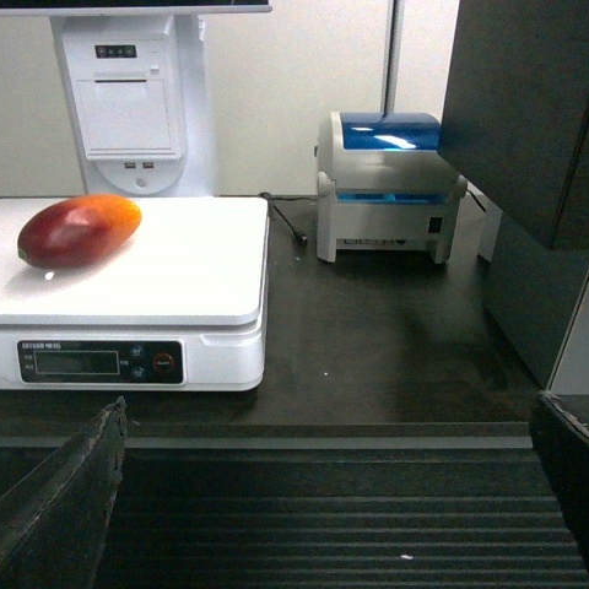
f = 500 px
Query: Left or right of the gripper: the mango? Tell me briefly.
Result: Easy: left.
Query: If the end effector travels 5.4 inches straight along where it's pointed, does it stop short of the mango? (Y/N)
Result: Y
